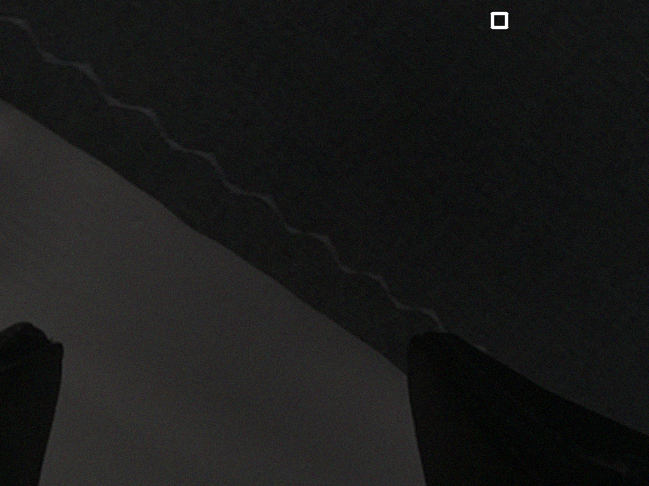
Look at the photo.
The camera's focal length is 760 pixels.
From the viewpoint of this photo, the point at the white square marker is 212 millimeters away.
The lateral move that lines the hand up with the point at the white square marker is 74 millimeters right.
